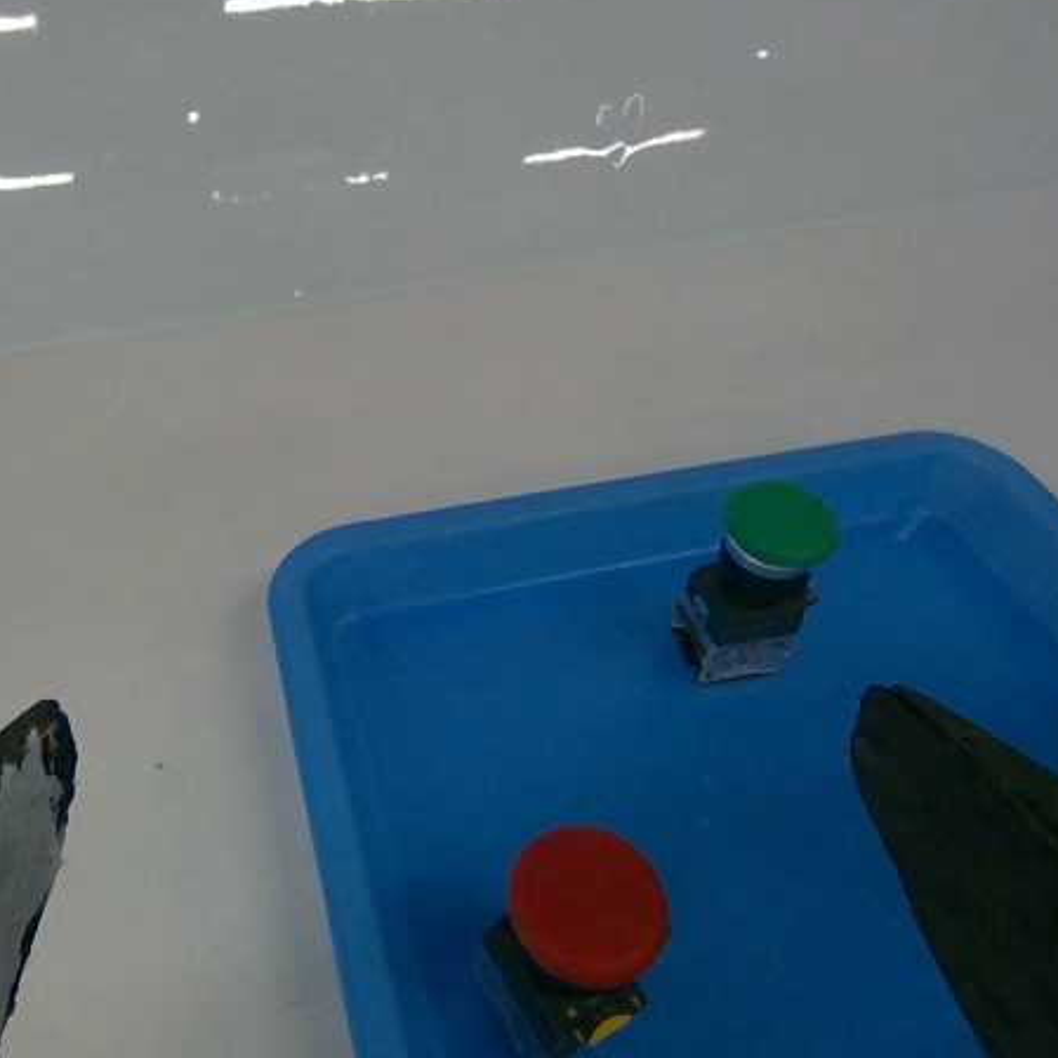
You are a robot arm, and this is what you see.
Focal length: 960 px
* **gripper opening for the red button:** 1.5 in
